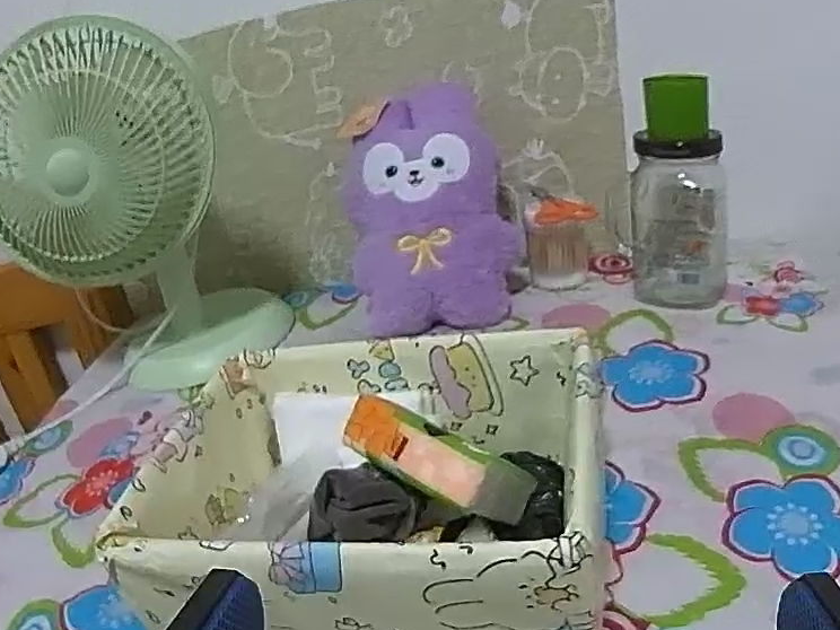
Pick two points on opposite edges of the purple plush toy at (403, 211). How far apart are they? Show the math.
Real size ≈ 12.8 cm
Endpoints: (349, 218), (495, 200)
Size in the image = √((495 − 349)² + (218 − 200)²) = 147 px
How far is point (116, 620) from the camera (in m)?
0.328
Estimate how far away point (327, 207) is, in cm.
66.7
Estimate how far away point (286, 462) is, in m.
0.351
